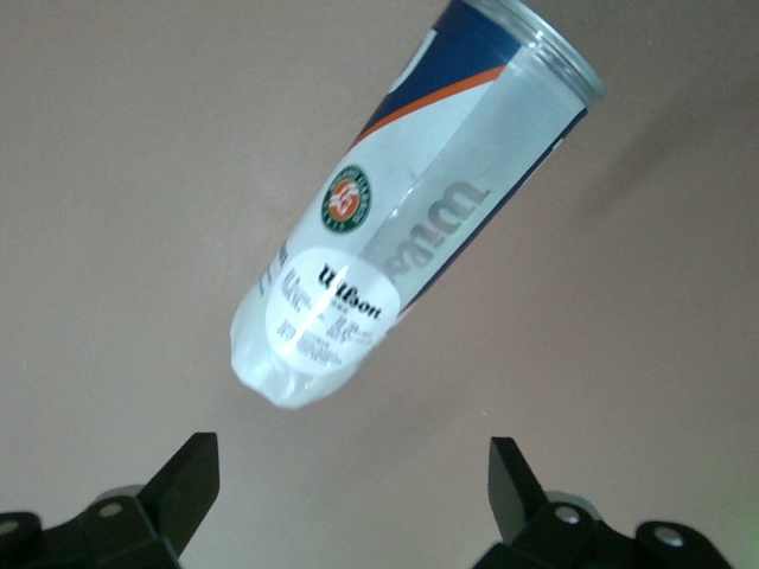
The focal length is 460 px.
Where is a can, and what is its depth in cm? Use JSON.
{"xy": [493, 88], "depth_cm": 16.7}
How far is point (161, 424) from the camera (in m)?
0.362
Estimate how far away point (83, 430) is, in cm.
37.6
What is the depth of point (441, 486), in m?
0.357
